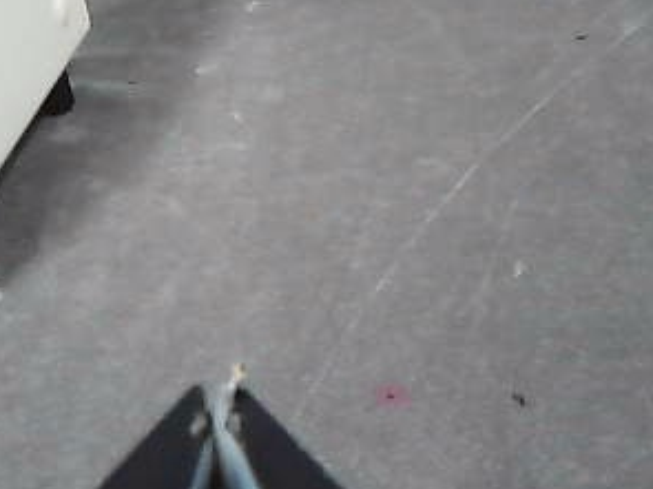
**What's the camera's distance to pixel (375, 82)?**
roughly 19.1 inches

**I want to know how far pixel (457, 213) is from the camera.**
roughly 15.1 inches

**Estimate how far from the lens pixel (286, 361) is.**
roughly 12.8 inches

